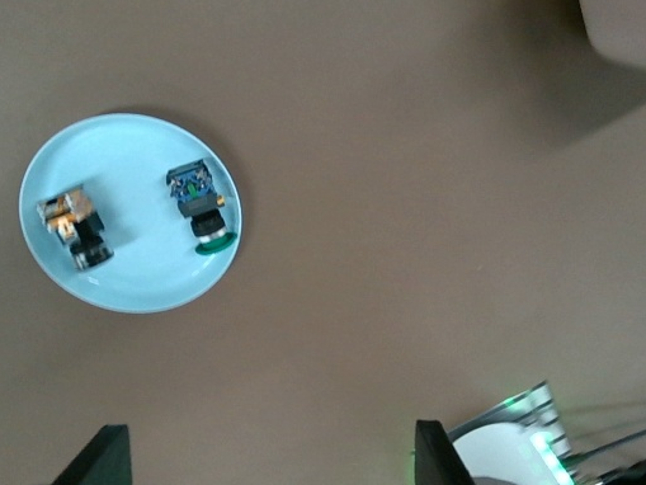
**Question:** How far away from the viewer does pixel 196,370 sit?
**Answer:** As far as I can tell, pixel 196,370 is 20.4 in from the camera.

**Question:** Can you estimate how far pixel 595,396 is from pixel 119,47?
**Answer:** The direct distance between pixel 119,47 and pixel 595,396 works out to 27.6 in.

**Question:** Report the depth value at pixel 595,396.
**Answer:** Pixel 595,396 sits 26.3 in from the camera.

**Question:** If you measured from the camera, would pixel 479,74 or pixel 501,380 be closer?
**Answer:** Of pixel 479,74 and pixel 501,380, the one in front from the camera's view is pixel 479,74.

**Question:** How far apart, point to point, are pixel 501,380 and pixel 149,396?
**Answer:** The Euclidean distance from pixel 501,380 to pixel 149,396 measures 16.7 in.

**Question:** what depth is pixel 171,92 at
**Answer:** The distance between the lens and pixel 171,92 is 15.8 in.

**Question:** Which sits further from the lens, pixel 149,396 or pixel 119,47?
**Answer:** Of pixel 119,47 and pixel 149,396, the one sitting further away is pixel 149,396.

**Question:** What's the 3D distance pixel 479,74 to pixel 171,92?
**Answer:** The actual distance between pixel 479,74 and pixel 171,92 is close to 10.7 in.

